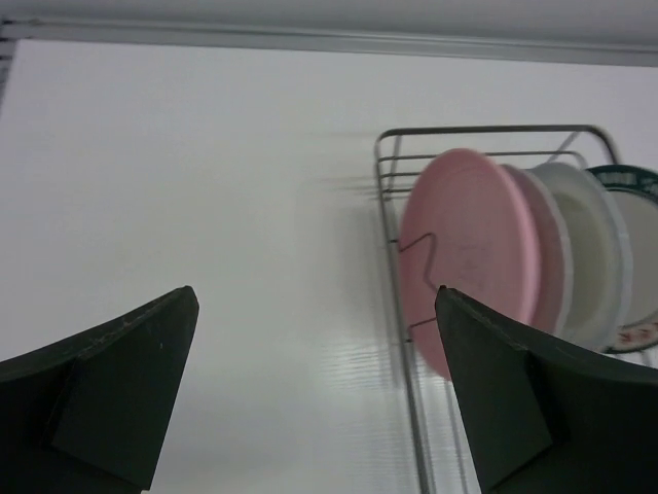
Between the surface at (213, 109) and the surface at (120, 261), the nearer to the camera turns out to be the surface at (120, 261).
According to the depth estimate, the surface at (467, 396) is 120 mm from the camera.
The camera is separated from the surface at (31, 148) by 467 mm.
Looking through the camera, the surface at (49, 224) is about 438 mm away.
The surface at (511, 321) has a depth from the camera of 106 mm.
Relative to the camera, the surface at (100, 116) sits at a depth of 492 mm.
